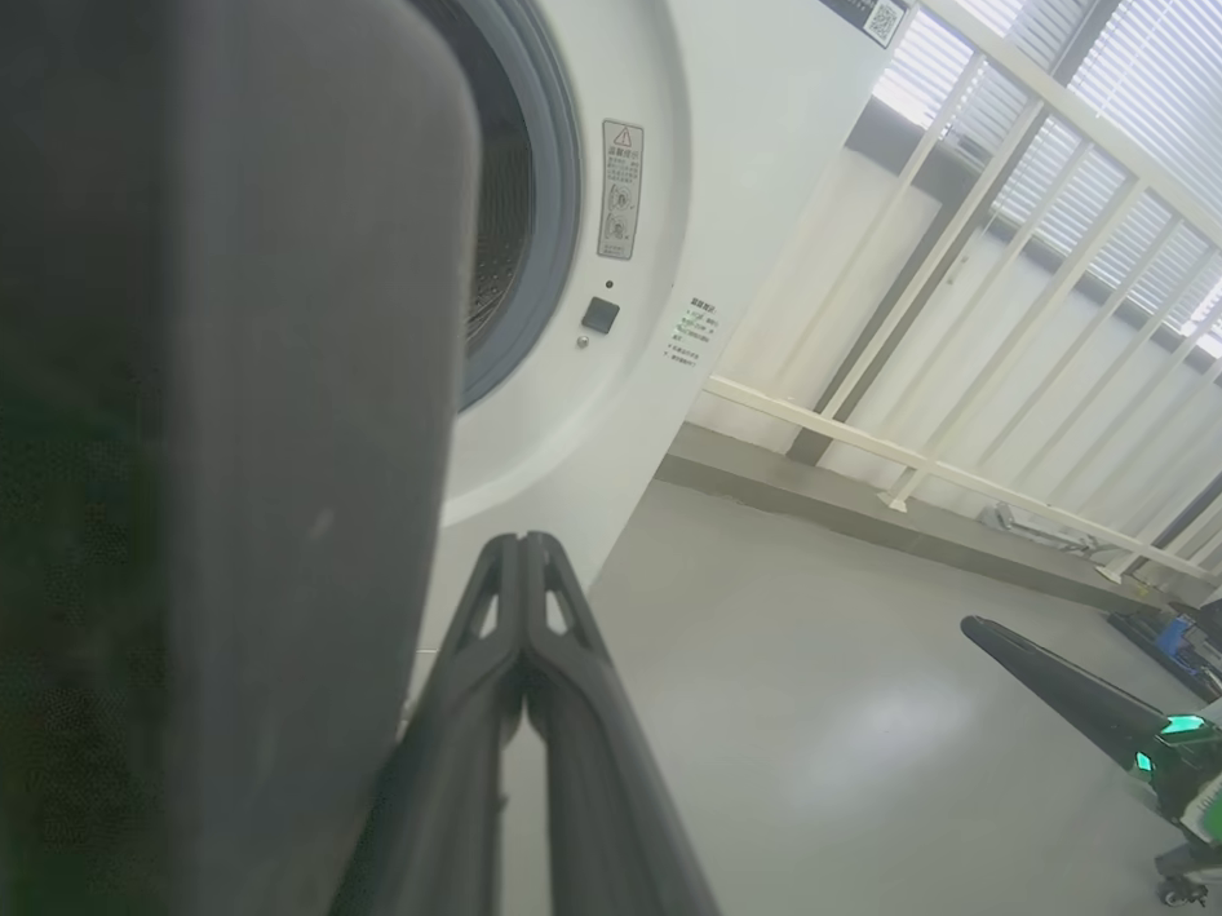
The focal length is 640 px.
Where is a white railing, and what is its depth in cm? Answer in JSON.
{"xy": [1186, 472], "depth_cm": 160.0}
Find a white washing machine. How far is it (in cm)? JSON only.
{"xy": [669, 97], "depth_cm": 36.6}
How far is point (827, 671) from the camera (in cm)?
101.0
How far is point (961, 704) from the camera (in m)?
1.069
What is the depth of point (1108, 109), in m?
1.208
